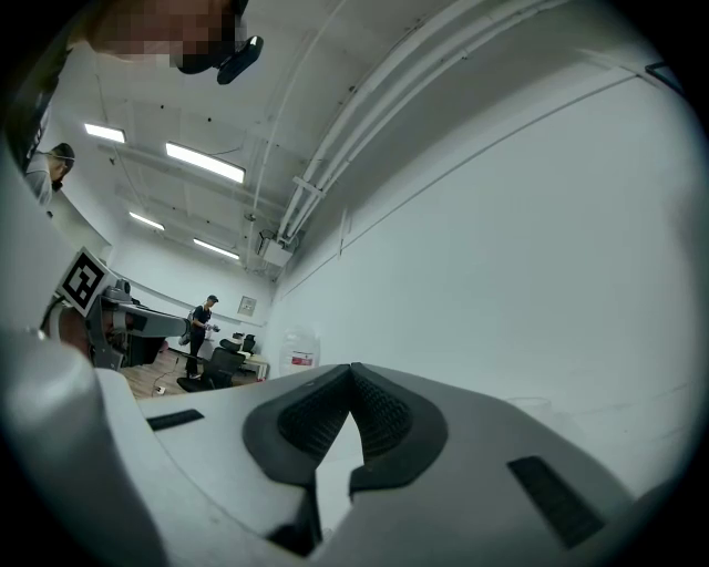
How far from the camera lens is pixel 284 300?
327.6 cm

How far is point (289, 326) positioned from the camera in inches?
93.69

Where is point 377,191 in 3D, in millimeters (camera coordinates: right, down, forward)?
(213, -856, 1447)

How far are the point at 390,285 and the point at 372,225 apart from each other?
580mm

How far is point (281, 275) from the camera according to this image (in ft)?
15.039

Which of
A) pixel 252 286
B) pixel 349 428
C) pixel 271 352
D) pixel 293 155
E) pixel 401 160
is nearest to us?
pixel 349 428

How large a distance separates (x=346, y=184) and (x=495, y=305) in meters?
2.425

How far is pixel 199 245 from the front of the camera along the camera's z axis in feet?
13.060

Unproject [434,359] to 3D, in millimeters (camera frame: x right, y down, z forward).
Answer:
(298, 285, 556)

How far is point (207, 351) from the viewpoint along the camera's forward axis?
12.365 feet

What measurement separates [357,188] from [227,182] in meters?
2.506

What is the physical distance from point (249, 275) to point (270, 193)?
3.241 meters

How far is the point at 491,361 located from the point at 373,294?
2.240 ft

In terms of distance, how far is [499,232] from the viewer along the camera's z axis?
475 millimetres

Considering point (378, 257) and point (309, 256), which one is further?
point (309, 256)

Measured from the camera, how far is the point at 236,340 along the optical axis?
2.677 meters

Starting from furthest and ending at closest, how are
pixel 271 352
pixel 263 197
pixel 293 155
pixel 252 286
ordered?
pixel 252 286
pixel 271 352
pixel 263 197
pixel 293 155

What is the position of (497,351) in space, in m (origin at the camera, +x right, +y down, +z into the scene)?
(0.426, 0.205, 0.388)

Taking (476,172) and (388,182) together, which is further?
(388,182)

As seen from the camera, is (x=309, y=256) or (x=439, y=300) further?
(x=309, y=256)

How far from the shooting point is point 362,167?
76.00 inches

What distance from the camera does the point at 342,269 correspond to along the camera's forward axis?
1.455 m

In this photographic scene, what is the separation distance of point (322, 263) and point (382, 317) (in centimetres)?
125.6
